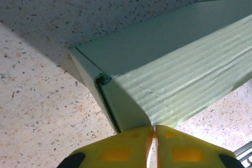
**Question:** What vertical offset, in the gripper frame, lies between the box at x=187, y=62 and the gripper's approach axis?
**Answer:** Up by 1.3 inches

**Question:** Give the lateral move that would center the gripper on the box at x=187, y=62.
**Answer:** Right by 0.7 inches

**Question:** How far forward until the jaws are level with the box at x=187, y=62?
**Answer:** 0.6 inches

